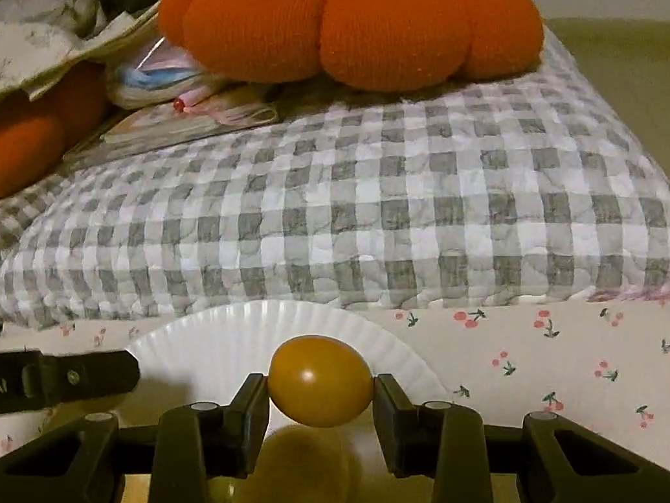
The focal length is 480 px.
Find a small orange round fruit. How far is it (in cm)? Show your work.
Pixel: (320, 381)
Opposite edges: (315, 428), (328, 337)
Size in the image = sqrt((328 - 315)^2 + (428 - 337)^2) = 92 px
Physical size: about 2.7 cm
Distance = focal length * physical size / size in the image = 480 * 2.7 / 92 = 14.1 cm
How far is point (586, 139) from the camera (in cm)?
26.0
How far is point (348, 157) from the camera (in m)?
0.30
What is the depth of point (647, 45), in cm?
150.9
